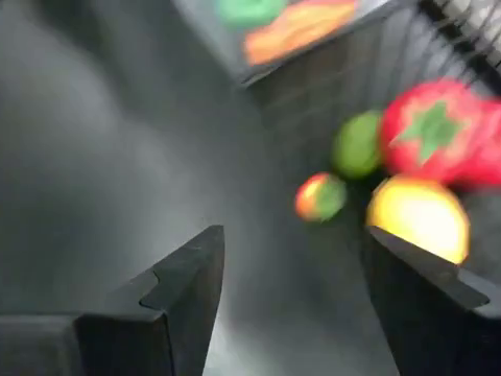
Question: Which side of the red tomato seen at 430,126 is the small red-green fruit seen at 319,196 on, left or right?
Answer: Left

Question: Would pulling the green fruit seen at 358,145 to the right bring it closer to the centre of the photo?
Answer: No

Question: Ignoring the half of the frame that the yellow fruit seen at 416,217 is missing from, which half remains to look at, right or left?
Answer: Right

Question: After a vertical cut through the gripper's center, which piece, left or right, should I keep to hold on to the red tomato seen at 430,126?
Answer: Right

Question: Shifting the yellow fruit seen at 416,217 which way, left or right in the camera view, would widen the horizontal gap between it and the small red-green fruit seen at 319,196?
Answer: Right

